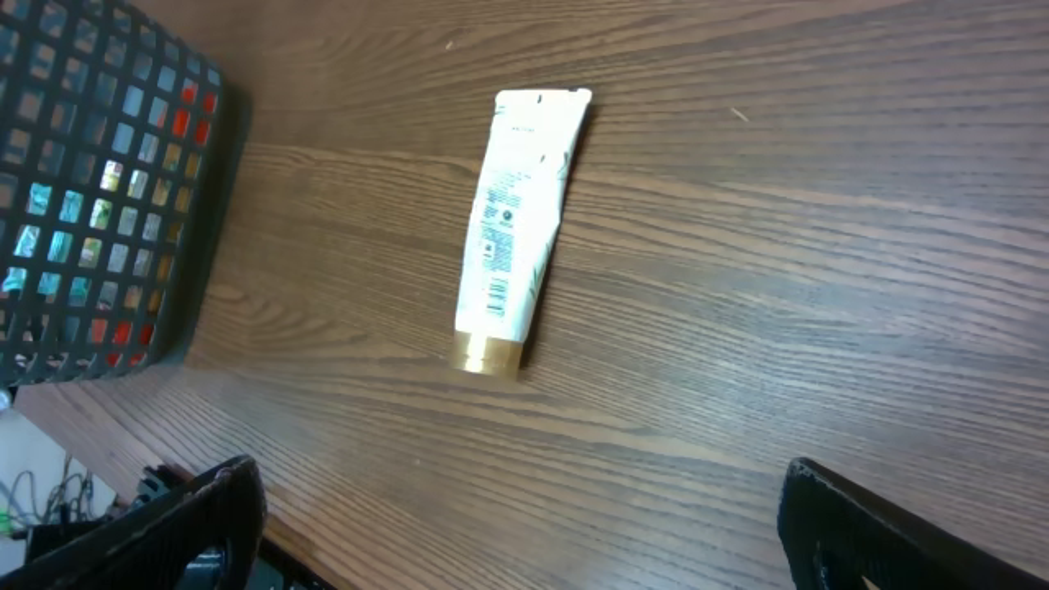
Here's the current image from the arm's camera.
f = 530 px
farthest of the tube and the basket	the basket
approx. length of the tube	210 millimetres
